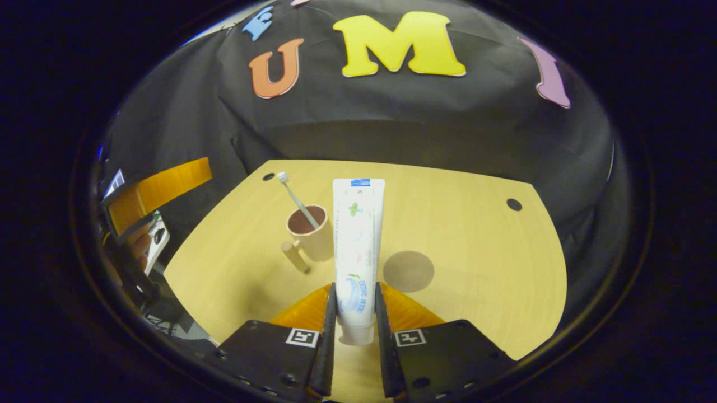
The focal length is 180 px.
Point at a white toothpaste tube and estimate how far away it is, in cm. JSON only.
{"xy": [358, 235], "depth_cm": 11.3}
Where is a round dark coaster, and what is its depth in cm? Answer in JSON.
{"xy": [409, 271], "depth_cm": 32.3}
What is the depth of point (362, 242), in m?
0.113
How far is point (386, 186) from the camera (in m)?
0.531
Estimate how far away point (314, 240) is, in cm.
31.2
